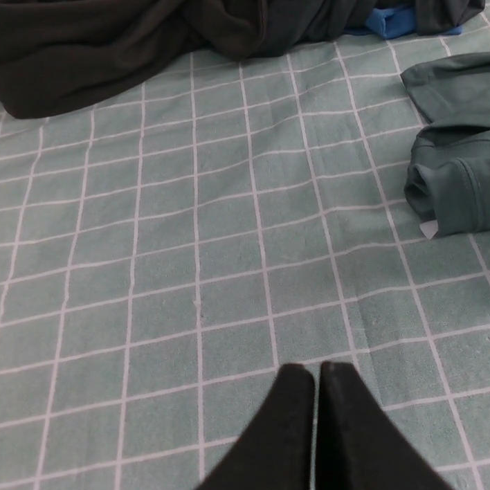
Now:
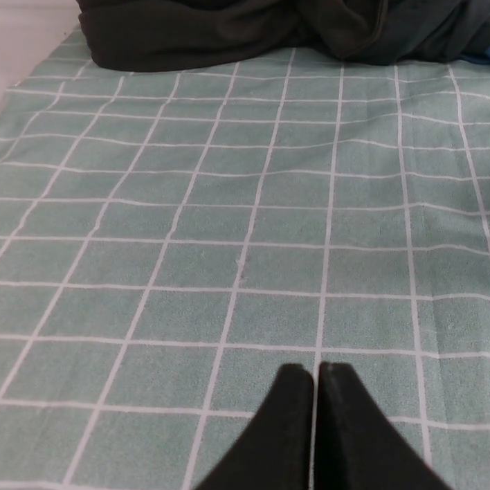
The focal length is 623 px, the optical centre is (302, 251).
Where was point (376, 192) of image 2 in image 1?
[295, 204]
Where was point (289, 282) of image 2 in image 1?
[241, 312]
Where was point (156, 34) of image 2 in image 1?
[60, 79]
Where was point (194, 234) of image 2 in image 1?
[152, 283]
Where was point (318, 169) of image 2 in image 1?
[241, 191]
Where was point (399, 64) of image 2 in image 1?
[291, 52]
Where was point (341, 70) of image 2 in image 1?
[240, 71]
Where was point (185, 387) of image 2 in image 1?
[181, 428]
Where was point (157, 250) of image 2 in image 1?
[125, 307]
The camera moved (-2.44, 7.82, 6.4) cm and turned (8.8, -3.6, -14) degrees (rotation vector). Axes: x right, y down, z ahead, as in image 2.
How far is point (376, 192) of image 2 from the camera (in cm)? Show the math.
Match in image 1: (295, 204)
Lens distortion: small
Without the rotation = (295, 204) rotated by (-8.8, 3.6, 14) degrees = (334, 303)
Parallax in y = 303 − 192 = 111 px
Pixels from centre = 303 − 251 = 52 px
Depth = (focal length × move down − pixels from centre × move ahead) ÷ parallax = (623 × 7.82 − 52 × 6.4) ÷ 111 = (4871.86 − 332.8) ÷ 111 = 4539.06 ÷ 111 = 40.9 cm
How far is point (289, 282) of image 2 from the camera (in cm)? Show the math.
Match in image 1: (241, 312)
Lens distortion: small
Without the rotation = (241, 312) rotated by (-8.8, 3.6, 14) degrees = (254, 397)
Parallax in y = 397 − 282 = 115 px
Pixels from centre = 397 − 251 = 146 px
Depth = (focal length × move down − pixels from centre × move ahead) ÷ parallax = (623 × 7.82 − 146 × 6.4) ÷ 115 = (4871.86 − 934.4) ÷ 115 = 3937.46 ÷ 115 = 34.2 cm
